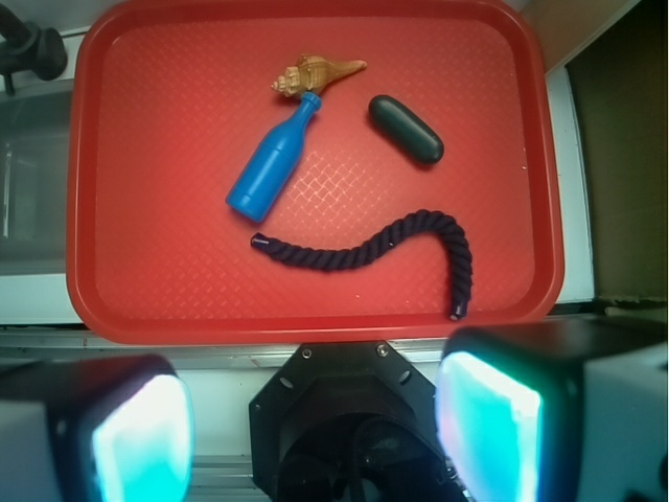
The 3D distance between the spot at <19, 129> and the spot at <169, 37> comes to 17 centimeters.
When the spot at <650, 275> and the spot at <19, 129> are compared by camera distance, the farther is the spot at <19, 129>.
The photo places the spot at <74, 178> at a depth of 28 centimeters.
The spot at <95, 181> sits 29 centimeters from the camera.
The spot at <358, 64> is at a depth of 29 centimeters.
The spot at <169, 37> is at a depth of 30 centimeters.
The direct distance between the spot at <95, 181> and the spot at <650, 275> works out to 47 centimeters.
